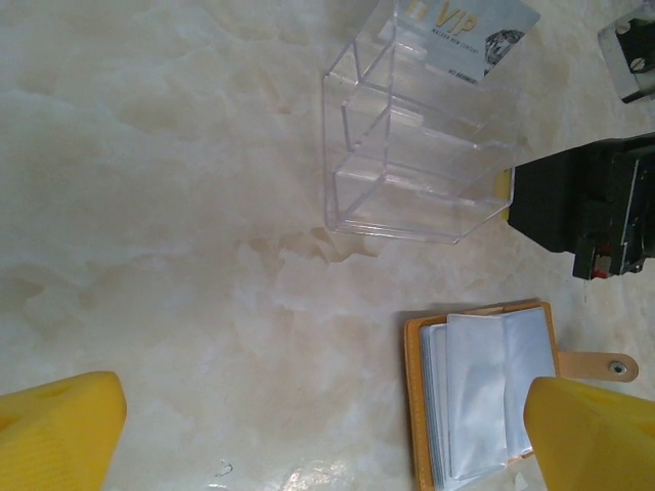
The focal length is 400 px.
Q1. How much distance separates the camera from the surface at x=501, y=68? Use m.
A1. 0.345

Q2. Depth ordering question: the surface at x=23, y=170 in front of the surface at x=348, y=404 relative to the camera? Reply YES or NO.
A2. YES

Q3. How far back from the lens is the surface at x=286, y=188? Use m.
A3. 0.212

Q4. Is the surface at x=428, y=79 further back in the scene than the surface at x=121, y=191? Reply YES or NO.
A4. YES

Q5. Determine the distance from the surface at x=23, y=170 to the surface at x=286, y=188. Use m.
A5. 0.113

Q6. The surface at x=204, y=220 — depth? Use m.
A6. 0.186

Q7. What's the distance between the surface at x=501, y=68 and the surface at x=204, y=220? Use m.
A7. 0.300

